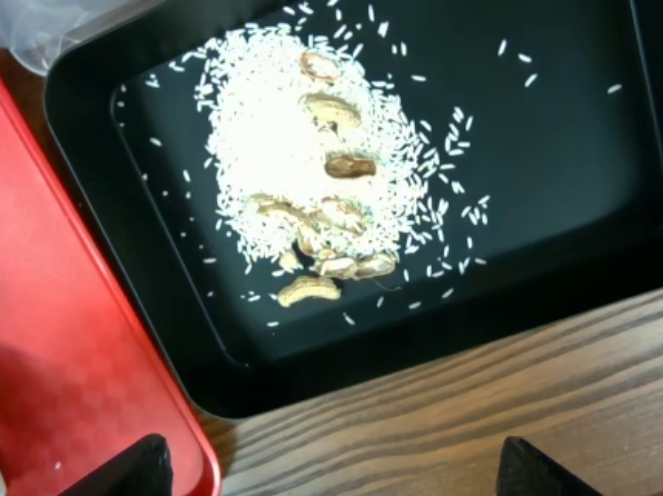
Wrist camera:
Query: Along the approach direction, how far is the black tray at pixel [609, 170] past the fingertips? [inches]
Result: 6.7 inches.
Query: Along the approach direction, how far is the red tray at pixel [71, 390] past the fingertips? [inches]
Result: 6.7 inches.
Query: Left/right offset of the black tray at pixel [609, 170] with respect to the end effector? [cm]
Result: Maybe 13.3 centimeters to the right.
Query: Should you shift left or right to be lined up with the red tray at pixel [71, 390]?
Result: Left, no doubt.
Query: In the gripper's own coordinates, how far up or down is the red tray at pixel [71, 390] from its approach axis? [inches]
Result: Shift 4.5 inches down.
